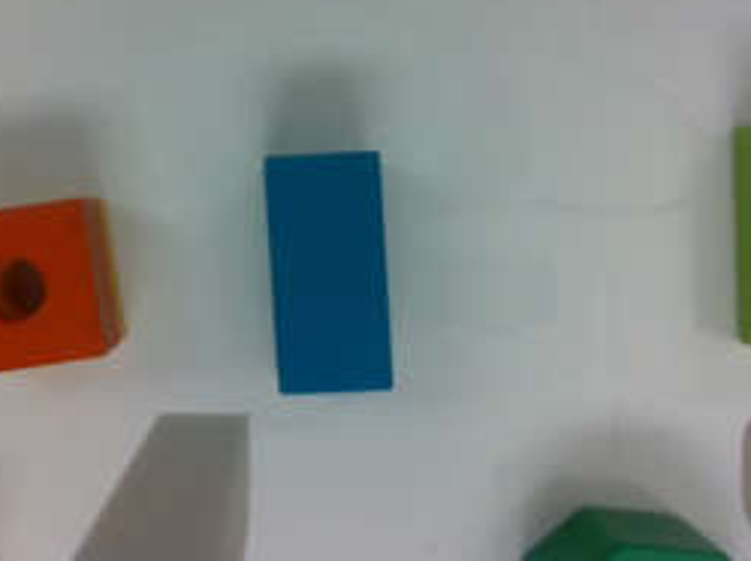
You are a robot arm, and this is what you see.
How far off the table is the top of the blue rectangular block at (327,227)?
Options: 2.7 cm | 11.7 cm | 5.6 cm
2.7 cm
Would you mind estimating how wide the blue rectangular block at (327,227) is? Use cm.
2.8 cm
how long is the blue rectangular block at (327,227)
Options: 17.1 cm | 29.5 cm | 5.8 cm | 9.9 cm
5.8 cm
